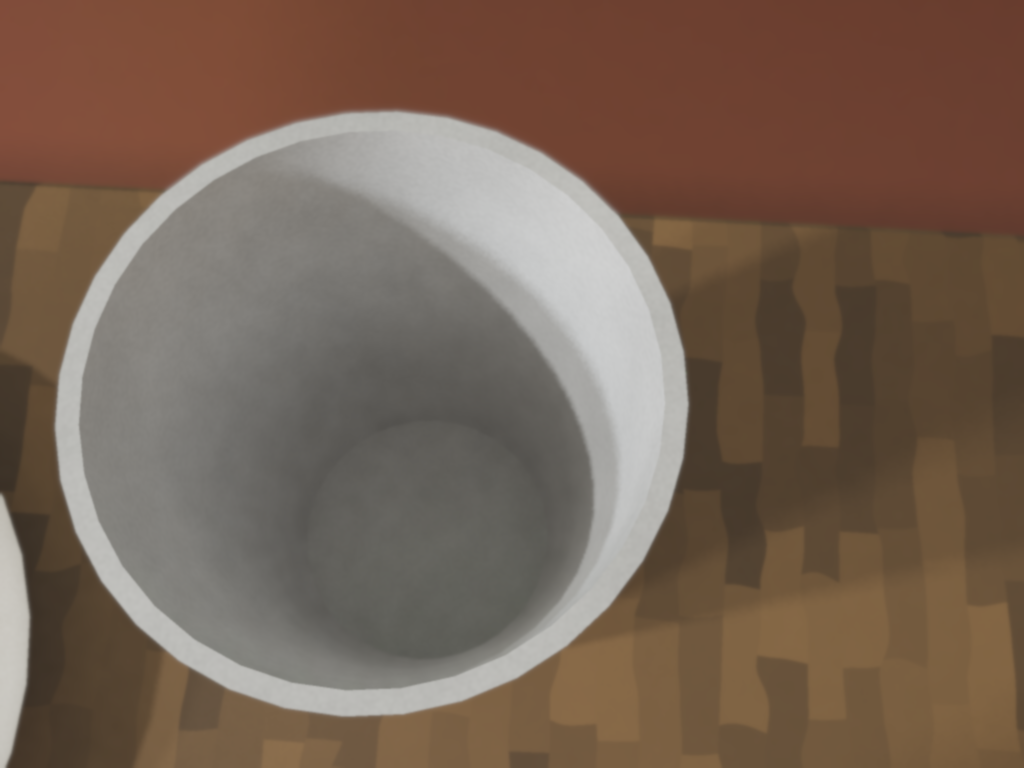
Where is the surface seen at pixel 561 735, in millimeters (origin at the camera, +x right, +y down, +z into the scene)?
(10, 73, 247)

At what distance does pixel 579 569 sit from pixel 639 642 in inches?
2.92

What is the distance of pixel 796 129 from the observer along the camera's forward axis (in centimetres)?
102.9

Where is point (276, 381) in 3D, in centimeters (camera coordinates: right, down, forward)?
(-4.3, 0.0, 21.6)

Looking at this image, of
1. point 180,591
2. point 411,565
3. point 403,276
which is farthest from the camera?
point 411,565

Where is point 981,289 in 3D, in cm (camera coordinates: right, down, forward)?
(11.0, -2.2, 27.8)

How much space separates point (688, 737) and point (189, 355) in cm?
13.2

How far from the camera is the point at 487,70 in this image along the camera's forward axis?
41.22 inches

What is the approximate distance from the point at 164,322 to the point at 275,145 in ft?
0.10

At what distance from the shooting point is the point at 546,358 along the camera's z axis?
0.21 metres

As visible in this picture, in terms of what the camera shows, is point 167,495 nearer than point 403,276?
Yes

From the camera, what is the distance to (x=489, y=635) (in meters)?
0.25

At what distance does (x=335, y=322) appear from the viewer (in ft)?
0.70

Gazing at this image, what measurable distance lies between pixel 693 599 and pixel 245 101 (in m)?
0.88

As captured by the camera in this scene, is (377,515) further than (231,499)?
Yes

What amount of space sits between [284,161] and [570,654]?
130mm

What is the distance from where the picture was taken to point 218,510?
0.20 meters

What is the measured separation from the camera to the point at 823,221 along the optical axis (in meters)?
1.00

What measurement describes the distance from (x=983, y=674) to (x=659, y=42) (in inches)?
34.79

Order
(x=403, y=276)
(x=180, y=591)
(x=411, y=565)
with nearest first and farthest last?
(x=180, y=591) < (x=403, y=276) < (x=411, y=565)

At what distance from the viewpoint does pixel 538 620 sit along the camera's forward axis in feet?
0.58

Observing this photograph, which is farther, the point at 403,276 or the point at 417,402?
the point at 417,402

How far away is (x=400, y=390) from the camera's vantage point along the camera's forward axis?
0.25m
